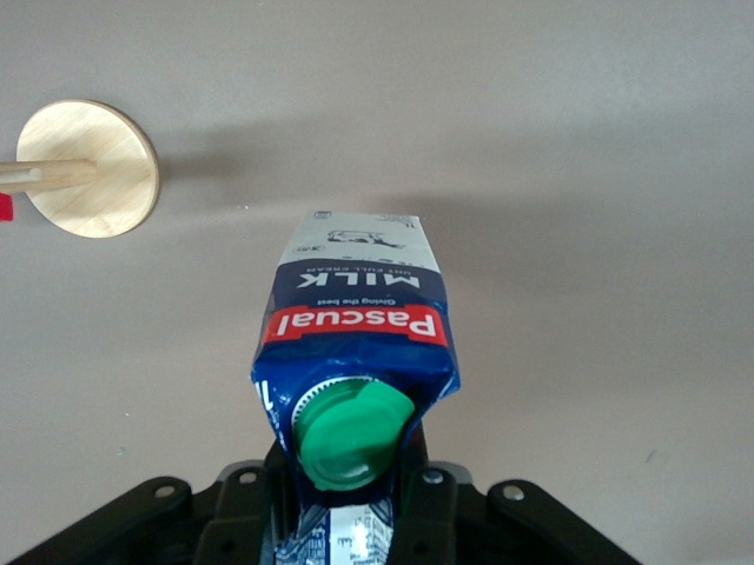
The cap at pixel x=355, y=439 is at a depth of 12 cm.
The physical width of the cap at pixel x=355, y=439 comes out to 3 cm.
